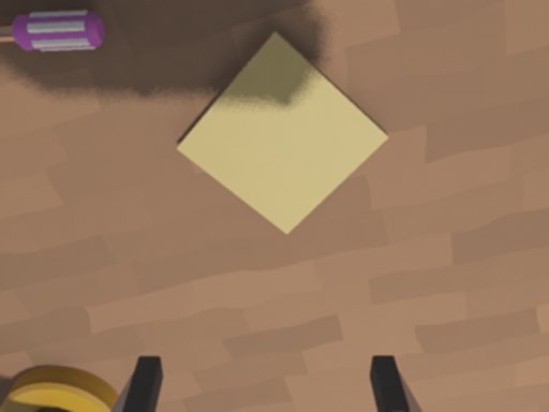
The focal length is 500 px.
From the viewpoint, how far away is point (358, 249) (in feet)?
1.072

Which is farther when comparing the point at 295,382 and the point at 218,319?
the point at 295,382

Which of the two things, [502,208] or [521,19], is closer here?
[521,19]

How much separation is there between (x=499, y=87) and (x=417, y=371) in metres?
0.215

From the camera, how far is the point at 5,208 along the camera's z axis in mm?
316

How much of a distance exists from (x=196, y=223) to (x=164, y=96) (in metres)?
0.083

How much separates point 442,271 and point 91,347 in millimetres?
256

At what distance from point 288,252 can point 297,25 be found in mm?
141

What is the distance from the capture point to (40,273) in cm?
33.9

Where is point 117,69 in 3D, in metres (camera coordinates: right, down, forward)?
(-0.086, -0.075, 0.275)

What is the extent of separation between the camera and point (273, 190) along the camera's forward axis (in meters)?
0.300

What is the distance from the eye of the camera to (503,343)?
36.2 cm

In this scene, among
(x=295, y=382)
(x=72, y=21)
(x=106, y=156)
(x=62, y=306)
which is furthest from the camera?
(x=295, y=382)

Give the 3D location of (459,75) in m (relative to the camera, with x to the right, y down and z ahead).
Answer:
(0.101, -0.071, 0.274)

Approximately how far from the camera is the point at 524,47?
0.873ft

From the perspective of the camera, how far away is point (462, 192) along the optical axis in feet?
1.005

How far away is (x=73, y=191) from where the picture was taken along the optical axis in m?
0.310
